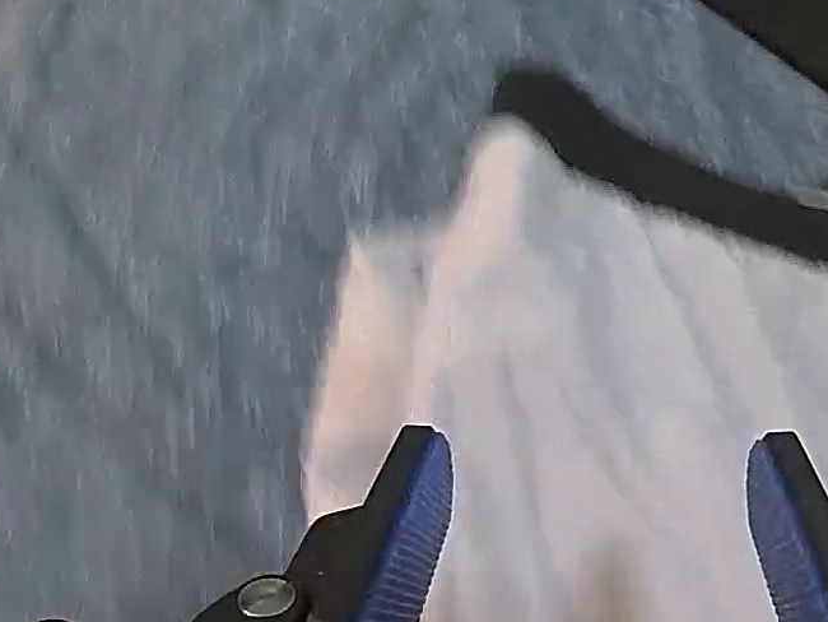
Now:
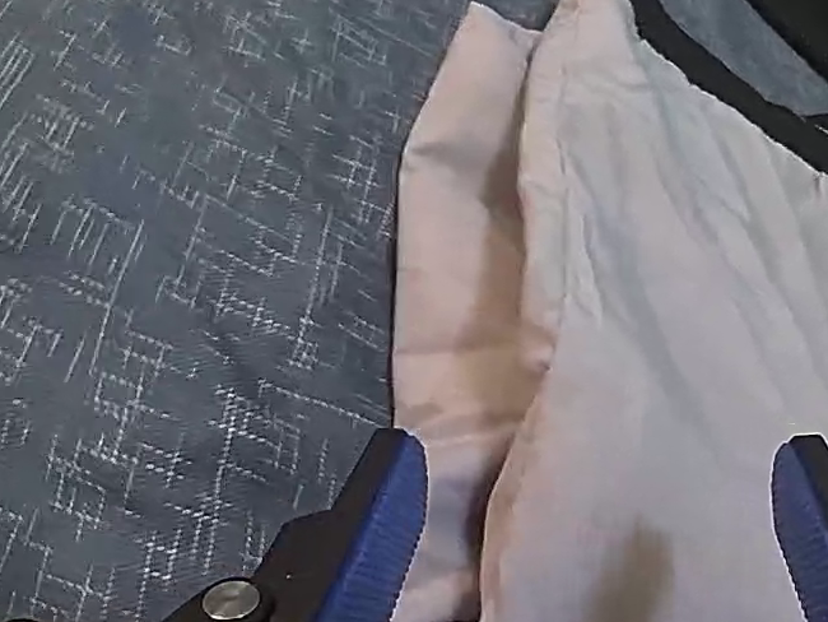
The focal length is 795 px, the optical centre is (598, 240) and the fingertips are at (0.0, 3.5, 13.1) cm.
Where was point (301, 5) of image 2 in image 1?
[169, 294]
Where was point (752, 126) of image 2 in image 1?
[734, 245]
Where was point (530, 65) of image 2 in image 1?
[426, 302]
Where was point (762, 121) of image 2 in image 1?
[752, 225]
